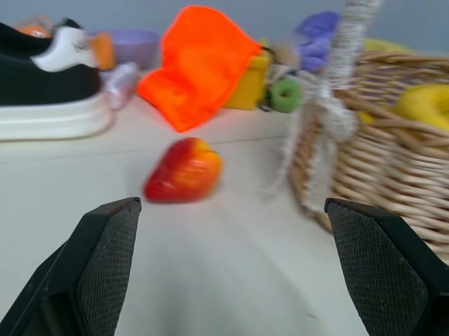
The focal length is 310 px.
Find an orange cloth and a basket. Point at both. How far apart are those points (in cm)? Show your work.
Orange cloth: at (208, 52), depth ≈ 39.4 cm
Basket: at (392, 165), depth ≈ 18.7 cm
Offset in the image plane ≈ 19.6 cm
Depth offset = 39.4 − 18.7 = 20.7 cm
Total distance = √(offset in the image plane² + depth offset²) = √(19.6² + 20.7²) = 28.5 cm
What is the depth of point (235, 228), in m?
0.25
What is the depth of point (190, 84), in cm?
37.9
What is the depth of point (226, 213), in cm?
26.1
